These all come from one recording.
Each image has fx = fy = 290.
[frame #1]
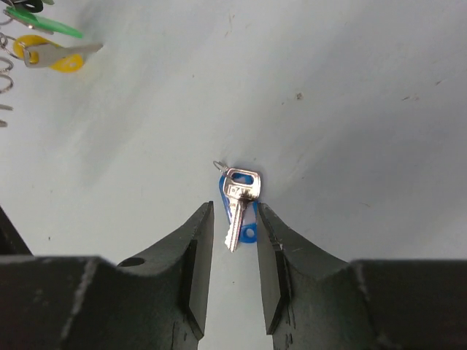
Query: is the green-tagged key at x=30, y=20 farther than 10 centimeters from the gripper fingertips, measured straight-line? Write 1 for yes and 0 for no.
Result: 1
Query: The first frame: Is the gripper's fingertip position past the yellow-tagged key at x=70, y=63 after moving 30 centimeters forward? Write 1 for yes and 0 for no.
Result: 1
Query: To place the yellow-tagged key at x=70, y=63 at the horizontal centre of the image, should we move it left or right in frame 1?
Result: right
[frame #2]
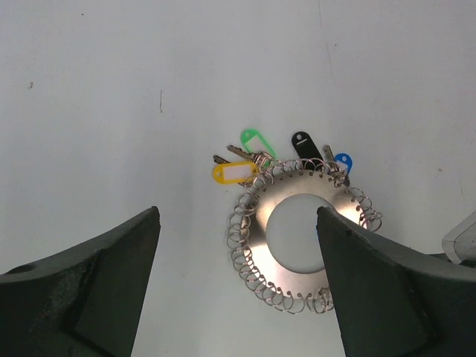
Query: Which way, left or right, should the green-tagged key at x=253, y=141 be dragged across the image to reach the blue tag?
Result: right
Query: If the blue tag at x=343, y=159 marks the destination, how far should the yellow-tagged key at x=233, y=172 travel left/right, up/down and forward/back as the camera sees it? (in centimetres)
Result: 12.7 to the right, then 1.6 up, then 1.7 forward
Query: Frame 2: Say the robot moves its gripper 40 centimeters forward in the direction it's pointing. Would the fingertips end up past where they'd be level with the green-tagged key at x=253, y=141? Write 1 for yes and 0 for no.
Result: 1
